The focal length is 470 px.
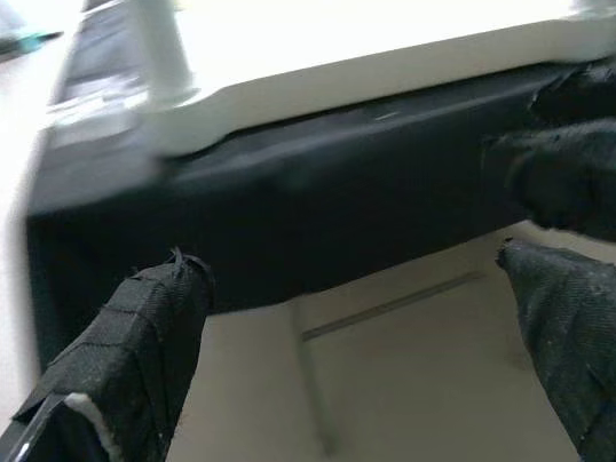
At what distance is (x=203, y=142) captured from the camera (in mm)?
348

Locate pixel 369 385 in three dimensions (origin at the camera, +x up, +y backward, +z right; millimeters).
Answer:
(-269, -811, 107)

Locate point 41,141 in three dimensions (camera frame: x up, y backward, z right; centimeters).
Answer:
(7.8, -41.0, -23.1)

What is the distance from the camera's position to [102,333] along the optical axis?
0.071 m

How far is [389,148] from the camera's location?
35.1cm

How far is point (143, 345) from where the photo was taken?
2.84 inches

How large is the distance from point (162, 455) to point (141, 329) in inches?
0.88

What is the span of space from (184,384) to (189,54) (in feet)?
0.966

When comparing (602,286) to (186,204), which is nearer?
(602,286)

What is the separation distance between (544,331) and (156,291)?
0.070 metres

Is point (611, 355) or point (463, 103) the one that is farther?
point (463, 103)

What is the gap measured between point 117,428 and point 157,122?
0.306m

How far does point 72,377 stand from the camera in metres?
0.063

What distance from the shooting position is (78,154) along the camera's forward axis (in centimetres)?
37.9

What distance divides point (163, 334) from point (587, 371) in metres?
0.069

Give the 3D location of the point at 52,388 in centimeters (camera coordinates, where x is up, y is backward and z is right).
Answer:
(-2.1, -6.2, -3.3)

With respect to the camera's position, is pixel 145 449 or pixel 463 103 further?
pixel 463 103

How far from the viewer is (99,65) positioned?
1.838ft

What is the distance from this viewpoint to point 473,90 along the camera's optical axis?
14.96 inches

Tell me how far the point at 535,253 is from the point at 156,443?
7.9 cm

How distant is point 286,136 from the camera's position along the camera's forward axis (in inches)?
14.19
